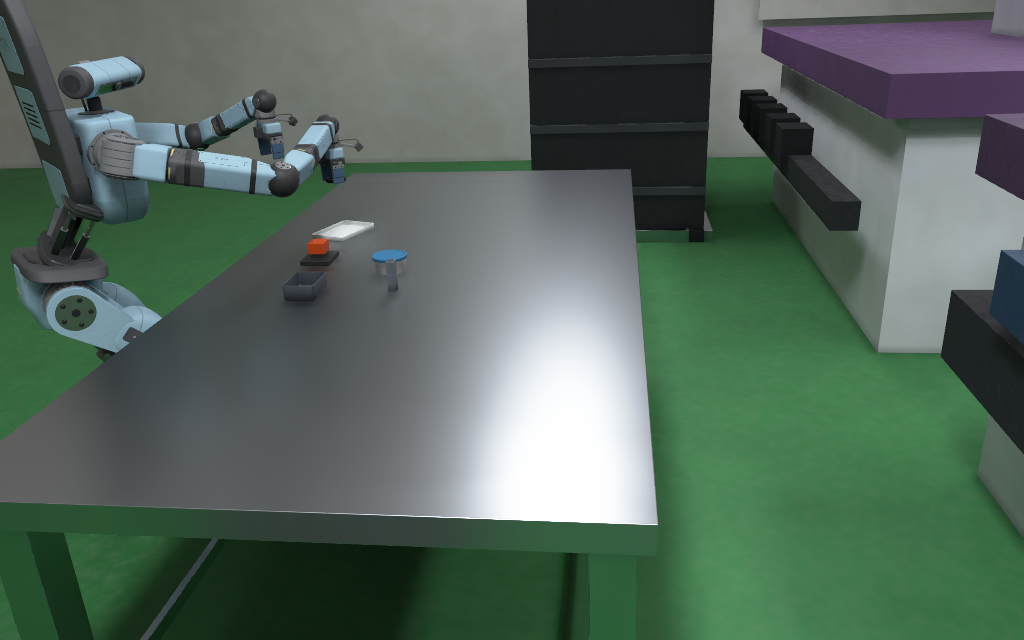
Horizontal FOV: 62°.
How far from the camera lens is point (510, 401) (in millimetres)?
1713

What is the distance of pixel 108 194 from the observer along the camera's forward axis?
7.958ft

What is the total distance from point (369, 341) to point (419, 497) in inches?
27.32

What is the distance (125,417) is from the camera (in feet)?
5.619

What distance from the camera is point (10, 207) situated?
7.078 meters

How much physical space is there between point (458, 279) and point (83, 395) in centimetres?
101.6

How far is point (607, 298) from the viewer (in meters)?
2.236

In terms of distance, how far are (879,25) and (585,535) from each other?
554.2 centimetres

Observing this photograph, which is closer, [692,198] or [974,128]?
[974,128]

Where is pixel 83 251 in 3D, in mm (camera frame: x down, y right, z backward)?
(-211, -1318, -2608)

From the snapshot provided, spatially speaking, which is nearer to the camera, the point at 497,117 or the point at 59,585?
the point at 59,585

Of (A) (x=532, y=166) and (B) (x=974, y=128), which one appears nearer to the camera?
(B) (x=974, y=128)

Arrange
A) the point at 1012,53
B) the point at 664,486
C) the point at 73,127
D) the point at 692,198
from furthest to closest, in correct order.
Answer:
the point at 692,198
the point at 1012,53
the point at 664,486
the point at 73,127

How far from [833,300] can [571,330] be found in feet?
9.209

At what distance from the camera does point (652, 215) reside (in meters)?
5.456

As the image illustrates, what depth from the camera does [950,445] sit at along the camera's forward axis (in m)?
3.040

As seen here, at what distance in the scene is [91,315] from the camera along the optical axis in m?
2.465

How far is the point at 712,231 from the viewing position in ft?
17.684

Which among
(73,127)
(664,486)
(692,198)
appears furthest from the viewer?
(692,198)

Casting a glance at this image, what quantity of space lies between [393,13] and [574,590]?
6.507 m

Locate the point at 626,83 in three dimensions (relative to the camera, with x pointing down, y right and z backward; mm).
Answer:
(-1441, 698, -5167)

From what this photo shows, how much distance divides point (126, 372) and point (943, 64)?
10.682 ft

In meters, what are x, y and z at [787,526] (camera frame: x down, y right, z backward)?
(0.642, 0.856, -2.636)
